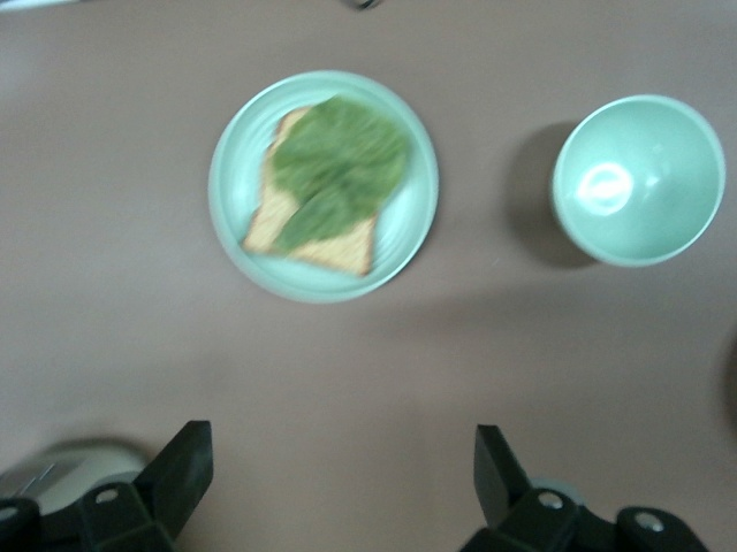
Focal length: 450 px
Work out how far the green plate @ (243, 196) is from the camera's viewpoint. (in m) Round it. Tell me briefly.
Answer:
The distance from the camera to the green plate @ (243, 196) is 0.41 metres.
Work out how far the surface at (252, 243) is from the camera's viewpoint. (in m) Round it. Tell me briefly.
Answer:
The distance from the camera to the surface at (252, 243) is 0.41 metres.
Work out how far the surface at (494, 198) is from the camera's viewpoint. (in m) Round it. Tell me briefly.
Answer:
The distance from the camera to the surface at (494, 198) is 0.42 metres.
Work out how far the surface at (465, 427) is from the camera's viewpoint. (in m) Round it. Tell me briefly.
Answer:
The distance from the camera to the surface at (465, 427) is 0.44 metres.
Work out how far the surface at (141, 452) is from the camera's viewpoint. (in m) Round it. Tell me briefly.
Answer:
The distance from the camera to the surface at (141, 452) is 0.45 metres.
